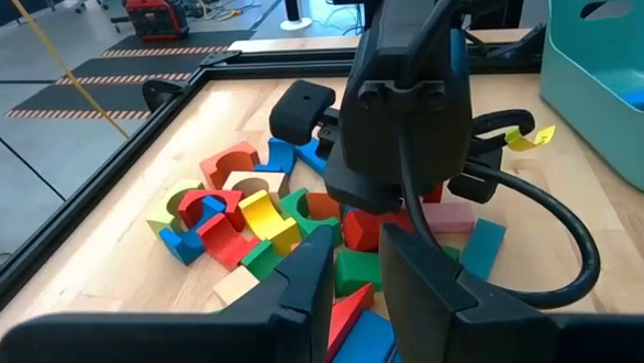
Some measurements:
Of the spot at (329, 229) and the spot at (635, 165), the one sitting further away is the spot at (635, 165).
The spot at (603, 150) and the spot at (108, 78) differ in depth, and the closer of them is the spot at (603, 150).
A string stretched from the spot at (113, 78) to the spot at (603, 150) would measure 347 centimeters.
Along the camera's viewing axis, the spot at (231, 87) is 61 centimeters out.
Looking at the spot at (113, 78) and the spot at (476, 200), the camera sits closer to the spot at (476, 200).
